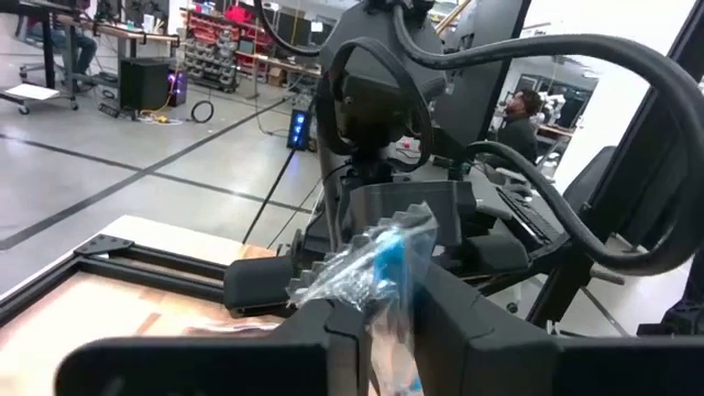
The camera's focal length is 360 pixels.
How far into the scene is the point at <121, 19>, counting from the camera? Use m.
The depth is 3.721 m.
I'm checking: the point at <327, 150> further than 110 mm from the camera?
yes
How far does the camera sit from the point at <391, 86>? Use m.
I'd estimate 0.178 m.
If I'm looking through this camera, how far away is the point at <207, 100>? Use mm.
Its depth is about 4831 mm.
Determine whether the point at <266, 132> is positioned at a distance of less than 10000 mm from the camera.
yes
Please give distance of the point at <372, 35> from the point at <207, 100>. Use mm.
Looks like 5226 mm.
